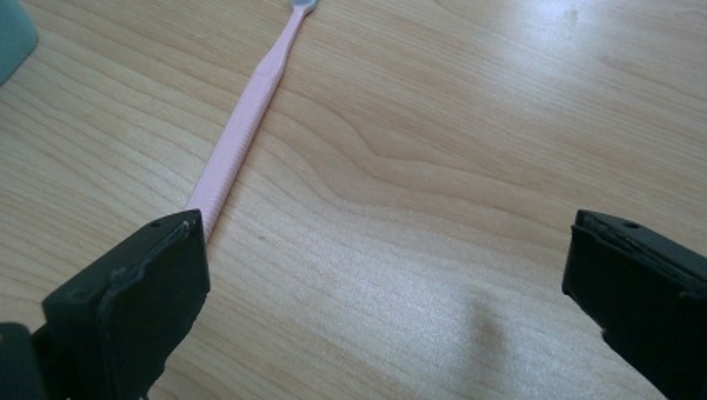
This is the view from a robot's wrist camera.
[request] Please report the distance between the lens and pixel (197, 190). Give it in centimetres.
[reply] 13.8 centimetres
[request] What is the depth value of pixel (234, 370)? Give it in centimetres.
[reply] 11.4 centimetres
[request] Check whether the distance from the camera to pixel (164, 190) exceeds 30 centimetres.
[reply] No
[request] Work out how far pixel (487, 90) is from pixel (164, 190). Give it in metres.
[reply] 0.148 metres
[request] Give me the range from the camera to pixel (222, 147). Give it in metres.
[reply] 0.146 metres
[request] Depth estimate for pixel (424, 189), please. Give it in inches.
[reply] 5.7 inches
